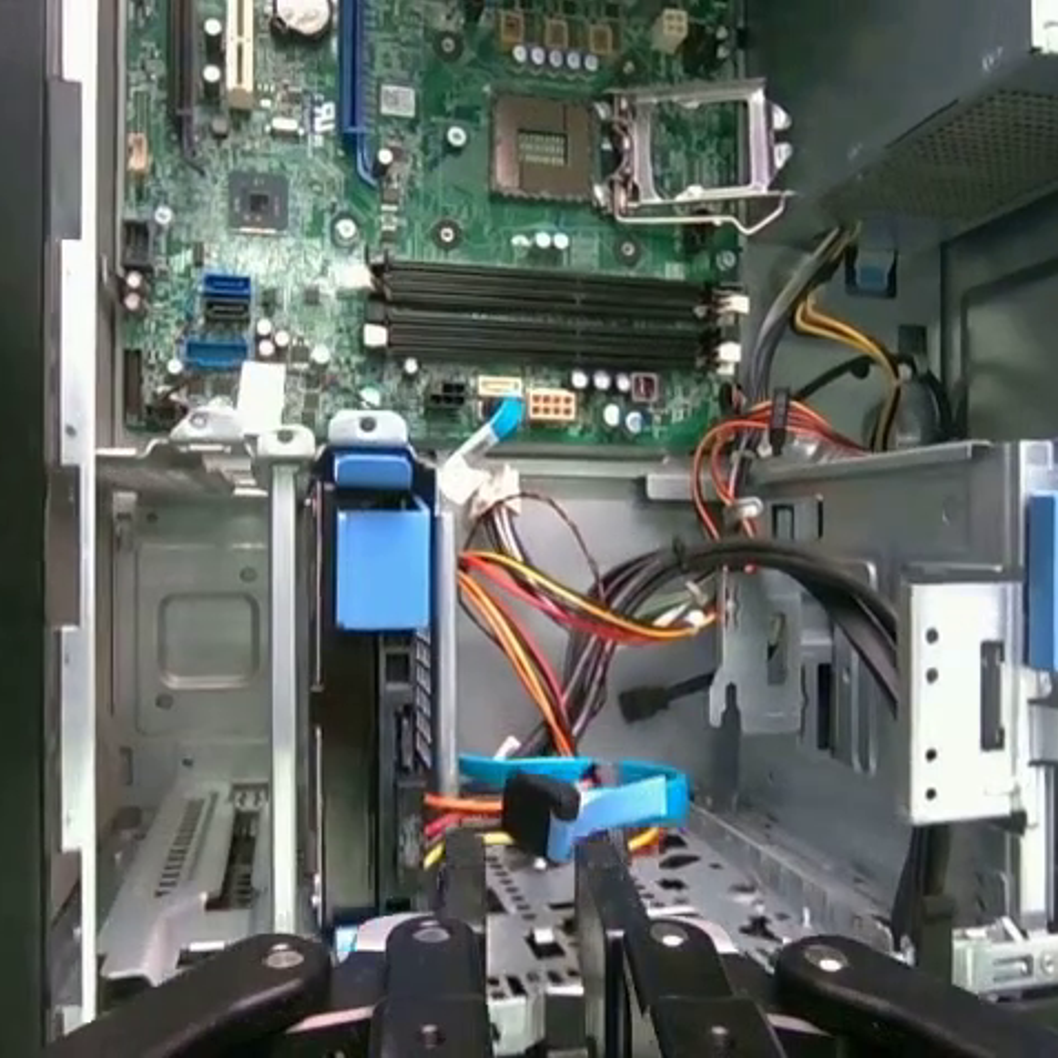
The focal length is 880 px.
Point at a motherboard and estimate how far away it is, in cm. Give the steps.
Location: (371, 209)
Edge pixels: (123, 221), (724, 221)
Size in the image = 724 - 123 = 601 px
Real size ~ 23.3 cm
Distance = focal length * real size / size in the image = 880 * 23.3 / 601 = 34.1 cm
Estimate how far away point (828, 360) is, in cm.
39.4
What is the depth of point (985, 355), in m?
0.38
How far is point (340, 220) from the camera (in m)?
0.34
